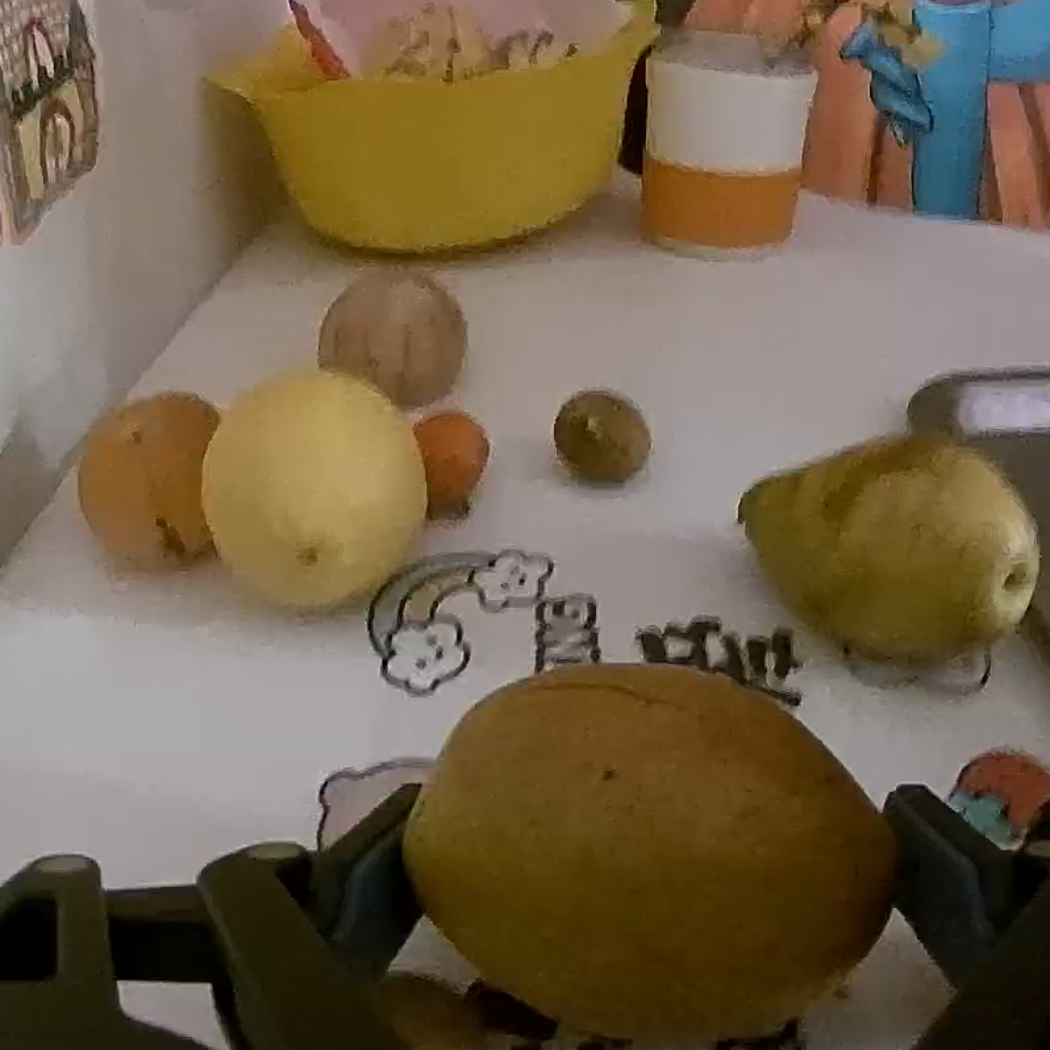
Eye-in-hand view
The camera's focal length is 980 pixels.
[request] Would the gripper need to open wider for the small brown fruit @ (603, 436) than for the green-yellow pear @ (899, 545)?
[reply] No
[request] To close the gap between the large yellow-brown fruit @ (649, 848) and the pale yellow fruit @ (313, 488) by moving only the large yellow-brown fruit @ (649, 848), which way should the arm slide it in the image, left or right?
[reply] Left
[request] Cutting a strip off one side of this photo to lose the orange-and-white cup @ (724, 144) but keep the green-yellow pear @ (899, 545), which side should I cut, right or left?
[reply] Left
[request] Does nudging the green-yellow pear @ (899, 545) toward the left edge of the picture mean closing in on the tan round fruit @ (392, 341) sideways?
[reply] Yes
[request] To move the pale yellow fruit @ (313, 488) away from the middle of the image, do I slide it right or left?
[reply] Left
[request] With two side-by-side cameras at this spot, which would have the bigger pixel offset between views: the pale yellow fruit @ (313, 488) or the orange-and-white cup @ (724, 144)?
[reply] The pale yellow fruit
